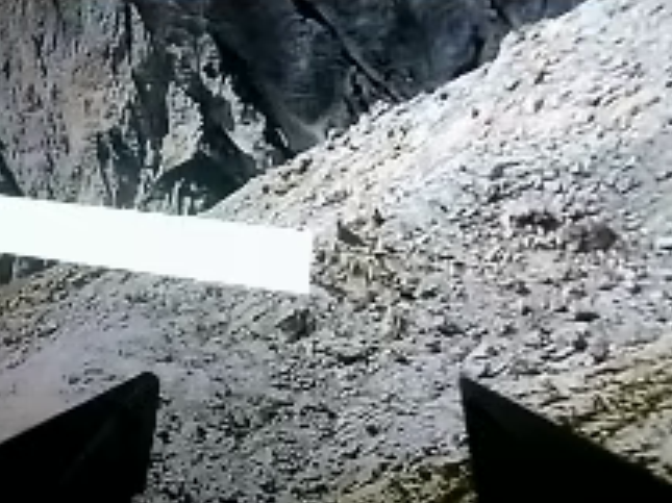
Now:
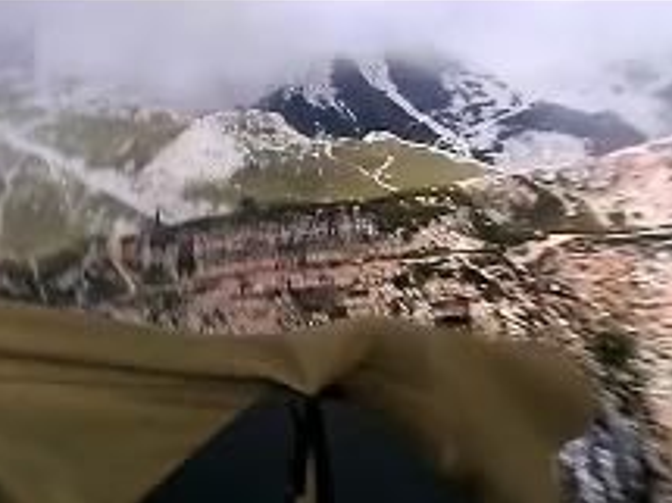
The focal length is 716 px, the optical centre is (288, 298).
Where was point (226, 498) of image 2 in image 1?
on the gripper
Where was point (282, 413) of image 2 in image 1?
on the gripper
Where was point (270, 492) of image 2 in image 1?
on the gripper
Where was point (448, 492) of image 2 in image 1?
on the gripper
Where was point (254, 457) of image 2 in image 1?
on the gripper
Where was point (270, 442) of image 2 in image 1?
on the gripper
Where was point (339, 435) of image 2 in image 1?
on the gripper
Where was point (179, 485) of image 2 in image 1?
on the gripper
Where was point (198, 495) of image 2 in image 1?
on the gripper
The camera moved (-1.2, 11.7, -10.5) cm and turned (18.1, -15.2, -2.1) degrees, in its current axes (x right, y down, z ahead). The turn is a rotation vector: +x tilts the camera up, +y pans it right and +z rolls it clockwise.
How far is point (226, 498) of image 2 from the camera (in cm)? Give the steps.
In image 1: it moves with the camera, so can't triangulate
Estimated depth: about 10.2 cm
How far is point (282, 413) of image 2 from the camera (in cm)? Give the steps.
In image 1: it moves with the camera, so can't triangulate
Estimated depth: about 13.9 cm
